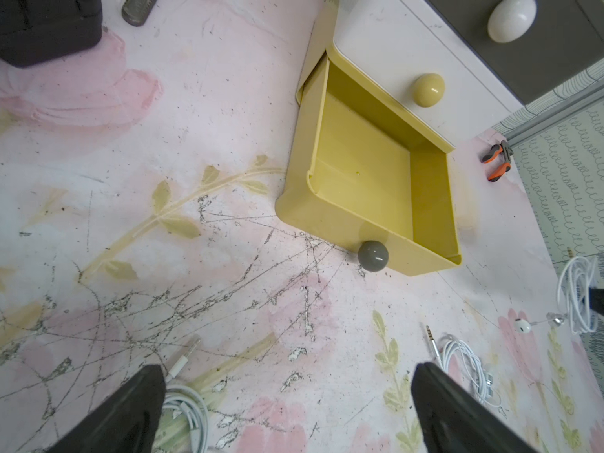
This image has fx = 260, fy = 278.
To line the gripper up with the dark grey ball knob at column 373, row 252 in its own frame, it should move 0.08 metres right and 0.04 metres down.
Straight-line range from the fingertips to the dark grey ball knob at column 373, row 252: 0.18 metres.
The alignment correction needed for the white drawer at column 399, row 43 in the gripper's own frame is 0.10 metres right and 0.12 metres up.
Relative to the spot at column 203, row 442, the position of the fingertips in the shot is higher.
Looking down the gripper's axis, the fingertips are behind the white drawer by 0.23 metres.
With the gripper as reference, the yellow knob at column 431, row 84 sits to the right.
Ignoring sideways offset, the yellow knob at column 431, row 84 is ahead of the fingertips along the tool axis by 0.22 metres.
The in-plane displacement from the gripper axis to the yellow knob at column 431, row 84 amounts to 0.14 metres right and 0.09 metres up.
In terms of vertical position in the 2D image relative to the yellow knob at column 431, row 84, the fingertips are further down.
